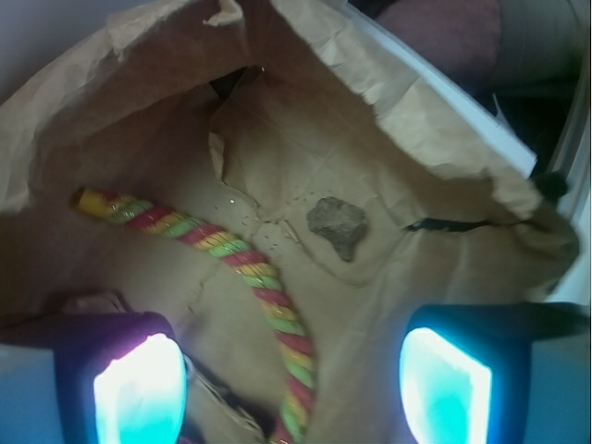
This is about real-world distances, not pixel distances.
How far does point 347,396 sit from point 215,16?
7.79 inches

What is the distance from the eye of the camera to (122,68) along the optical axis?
0.089 meters

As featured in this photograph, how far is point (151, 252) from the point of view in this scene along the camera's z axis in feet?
0.614

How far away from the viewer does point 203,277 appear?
0.627ft

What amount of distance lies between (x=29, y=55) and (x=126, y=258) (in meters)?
0.115

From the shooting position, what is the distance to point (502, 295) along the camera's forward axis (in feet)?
0.399

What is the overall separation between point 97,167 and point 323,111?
0.443 feet

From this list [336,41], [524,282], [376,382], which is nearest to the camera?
[336,41]

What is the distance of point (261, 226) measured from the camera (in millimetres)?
200

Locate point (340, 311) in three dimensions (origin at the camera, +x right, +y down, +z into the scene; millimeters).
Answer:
(38, 55, 197)

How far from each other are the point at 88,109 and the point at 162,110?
0.289 ft

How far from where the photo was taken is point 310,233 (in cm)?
20.3

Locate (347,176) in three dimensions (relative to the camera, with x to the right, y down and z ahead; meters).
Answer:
(0.045, -0.034, 0.208)

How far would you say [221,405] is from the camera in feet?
0.560

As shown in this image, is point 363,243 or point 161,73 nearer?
point 161,73

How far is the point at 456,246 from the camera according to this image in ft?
0.513

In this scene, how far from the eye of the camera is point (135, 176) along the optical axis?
7.04 inches

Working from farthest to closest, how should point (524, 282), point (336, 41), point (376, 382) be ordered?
point (376, 382)
point (524, 282)
point (336, 41)

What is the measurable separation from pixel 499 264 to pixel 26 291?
0.240 metres

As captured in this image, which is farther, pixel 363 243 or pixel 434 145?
pixel 363 243

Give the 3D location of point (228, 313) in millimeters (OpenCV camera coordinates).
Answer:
(-34, 54, 191)

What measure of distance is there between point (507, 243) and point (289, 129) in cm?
14.0
